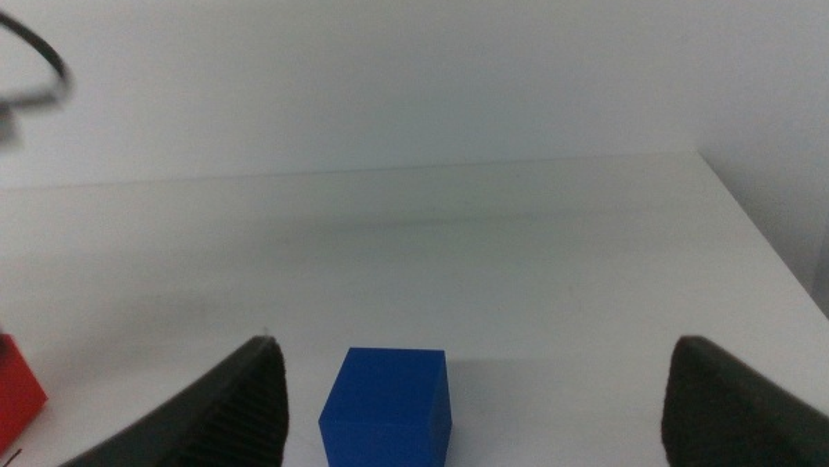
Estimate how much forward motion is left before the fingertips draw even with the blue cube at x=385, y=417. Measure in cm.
approx. 12.9 cm
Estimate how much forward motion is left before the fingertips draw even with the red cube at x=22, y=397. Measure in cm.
approx. 19.6 cm
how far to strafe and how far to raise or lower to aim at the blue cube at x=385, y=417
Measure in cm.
left by 3.1 cm, then down by 10.6 cm
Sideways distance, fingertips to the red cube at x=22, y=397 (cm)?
left by 24.4 cm
